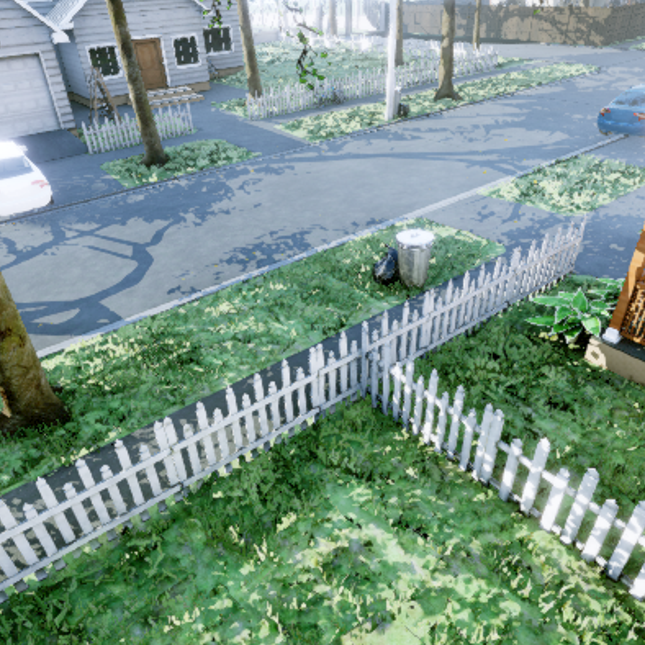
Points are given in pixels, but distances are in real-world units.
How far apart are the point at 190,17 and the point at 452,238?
20.4 m

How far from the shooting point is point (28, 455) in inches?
260

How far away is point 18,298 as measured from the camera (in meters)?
10.3

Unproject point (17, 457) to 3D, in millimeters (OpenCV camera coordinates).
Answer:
(-3943, 1753, 6605)

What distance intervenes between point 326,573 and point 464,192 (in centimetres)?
1173

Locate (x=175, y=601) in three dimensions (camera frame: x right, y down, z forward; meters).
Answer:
(-1.41, 2.68, 4.89)

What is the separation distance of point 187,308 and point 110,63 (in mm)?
19306

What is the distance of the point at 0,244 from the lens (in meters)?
12.5

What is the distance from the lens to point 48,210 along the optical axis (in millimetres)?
14286

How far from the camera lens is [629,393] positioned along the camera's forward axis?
7.10 metres

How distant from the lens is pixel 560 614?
4.65 meters

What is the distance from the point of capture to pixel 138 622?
4.73 m

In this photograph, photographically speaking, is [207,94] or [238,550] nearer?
[238,550]

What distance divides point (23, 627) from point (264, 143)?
17.0 meters

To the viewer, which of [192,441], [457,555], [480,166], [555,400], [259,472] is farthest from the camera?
[480,166]

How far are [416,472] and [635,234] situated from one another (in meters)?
8.51

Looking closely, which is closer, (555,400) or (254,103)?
(555,400)

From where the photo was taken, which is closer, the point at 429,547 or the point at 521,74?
the point at 429,547

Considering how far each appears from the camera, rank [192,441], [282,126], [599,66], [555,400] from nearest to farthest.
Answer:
1. [192,441]
2. [555,400]
3. [282,126]
4. [599,66]

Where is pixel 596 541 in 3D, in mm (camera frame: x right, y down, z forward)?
(2556, 2052, 4883)

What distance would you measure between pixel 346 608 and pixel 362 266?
6955mm

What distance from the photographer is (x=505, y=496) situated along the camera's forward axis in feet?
18.6

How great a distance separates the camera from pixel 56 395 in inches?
302
